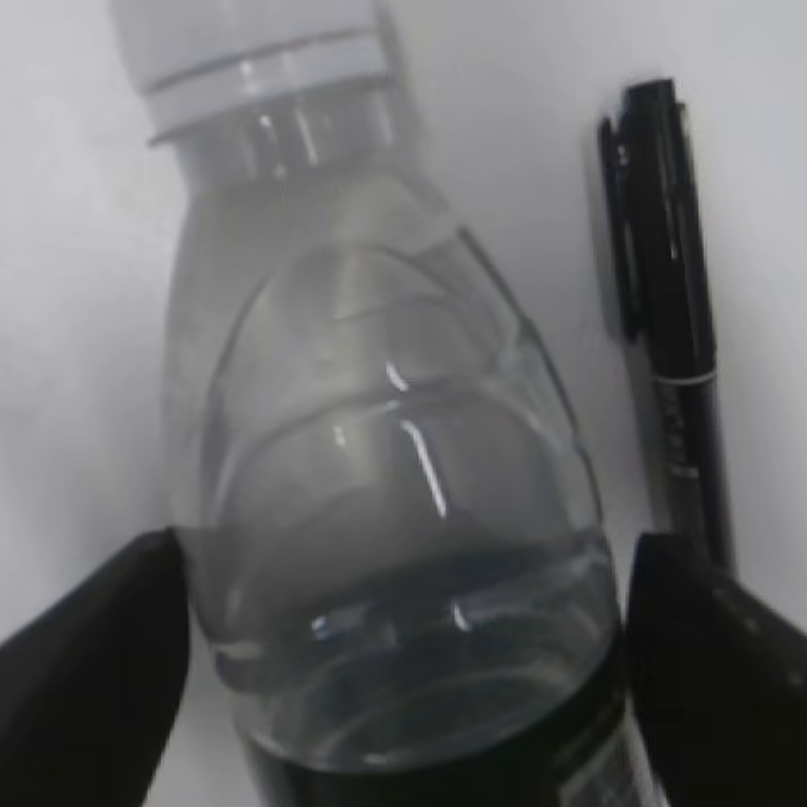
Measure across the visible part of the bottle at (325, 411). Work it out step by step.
Physical size ≈ 6.9 cm
Edges: (167, 443), (553, 366)
Size in pixels = √((553 - 167)² + (443 - 366)²) = 394 px
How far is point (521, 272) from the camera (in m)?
0.14
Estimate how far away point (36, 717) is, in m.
0.07
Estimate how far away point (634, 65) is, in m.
0.14
